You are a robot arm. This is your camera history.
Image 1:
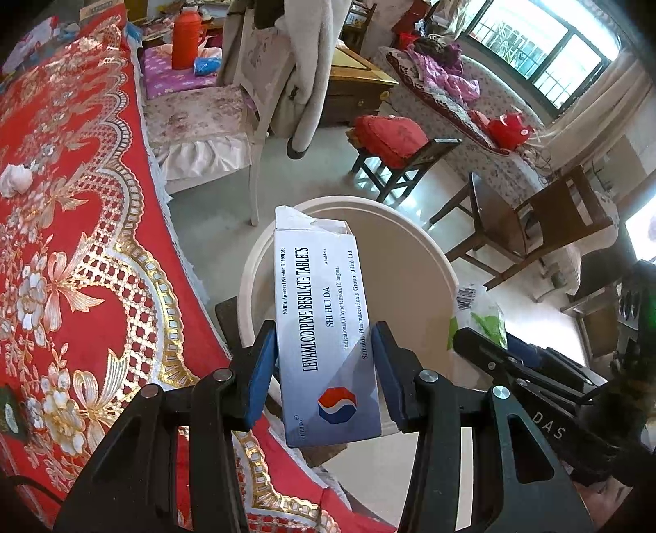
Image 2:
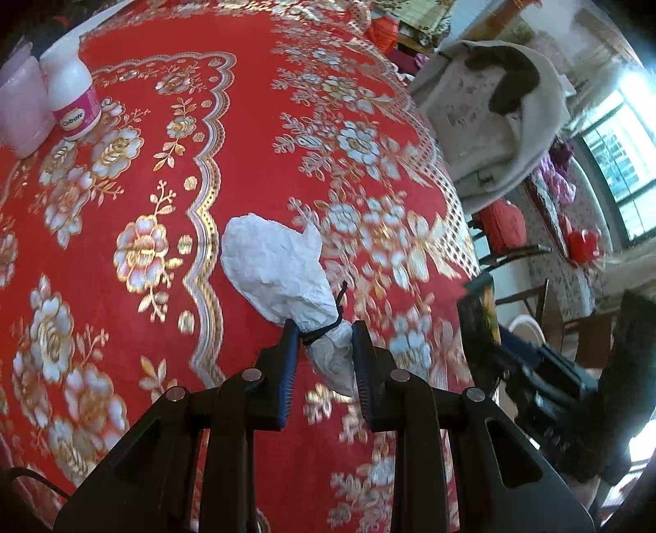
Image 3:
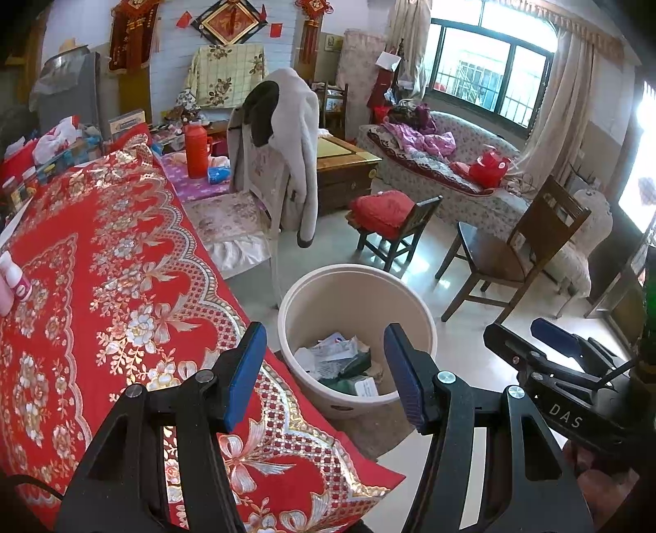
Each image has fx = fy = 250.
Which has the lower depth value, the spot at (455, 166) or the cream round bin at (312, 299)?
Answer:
cream round bin at (312, 299)
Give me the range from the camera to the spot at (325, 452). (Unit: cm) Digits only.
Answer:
20.7
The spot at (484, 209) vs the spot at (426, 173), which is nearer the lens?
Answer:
spot at (484, 209)
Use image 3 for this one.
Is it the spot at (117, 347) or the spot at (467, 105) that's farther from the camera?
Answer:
spot at (467, 105)
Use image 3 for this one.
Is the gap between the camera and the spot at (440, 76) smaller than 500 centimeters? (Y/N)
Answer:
Y.
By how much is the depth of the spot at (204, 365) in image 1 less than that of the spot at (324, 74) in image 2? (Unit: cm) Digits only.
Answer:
11.7
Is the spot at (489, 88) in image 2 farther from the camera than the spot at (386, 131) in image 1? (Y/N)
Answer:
N.
